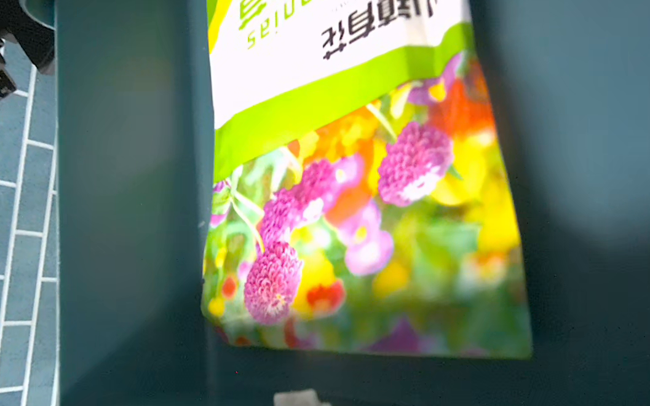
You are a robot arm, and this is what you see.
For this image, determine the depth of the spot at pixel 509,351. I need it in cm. It's roughly 7 cm from the lens.
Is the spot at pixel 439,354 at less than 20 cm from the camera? yep
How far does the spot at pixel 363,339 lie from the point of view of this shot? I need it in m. The depth is 0.10 m.
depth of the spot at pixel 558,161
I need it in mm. It's 85 mm away.
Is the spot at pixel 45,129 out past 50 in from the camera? nope
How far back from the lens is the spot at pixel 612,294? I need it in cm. Looks like 8 cm.
